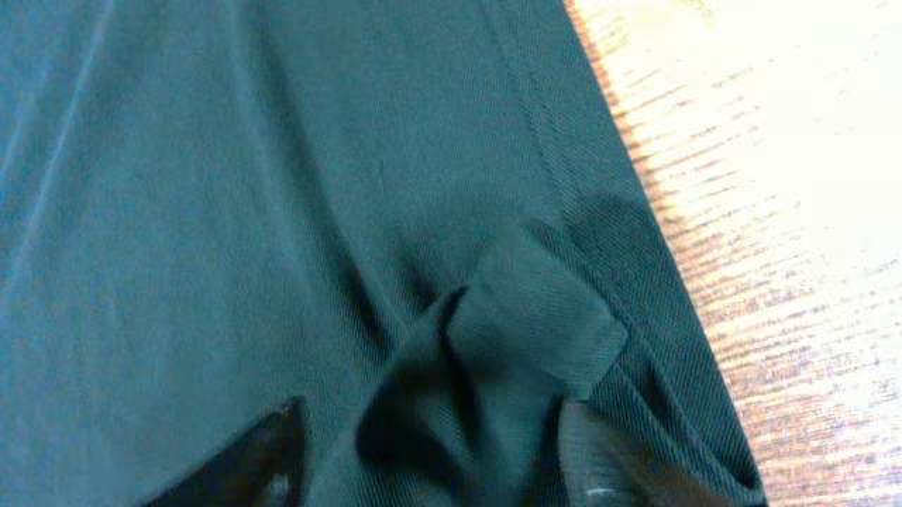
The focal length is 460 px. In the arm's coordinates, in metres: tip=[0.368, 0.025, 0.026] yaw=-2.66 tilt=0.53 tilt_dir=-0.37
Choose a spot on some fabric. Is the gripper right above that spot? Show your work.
Fabric: at (327, 217)
Going straight down, the gripper lands at: (491, 373)
Error right in the image: about -0.054 m
Error up in the image: about 0.043 m
Image right, in the arm's axes = (cos(yaw), sin(yaw)) = (cos(-2.66), sin(-2.66)) = (-0.886, -0.463)
Image up, in the arm's axes = (-sin(yaw), cos(yaw)) = (0.463, -0.886)
Move = error right * image right + error up * image up = -0.054 * (-0.886, -0.463) + 0.043 * (0.463, -0.886) = (0.068, -0.013) m
New position = tip + move = (0.368, 0.025) + (0.068, -0.013) = (0.436, 0.012) m
Length of the move = sqrt(0.068^2 + (-0.013)^2) = 0.069 m
Lined up (within 0.02 m)? 0.069 >= 0.02, so no
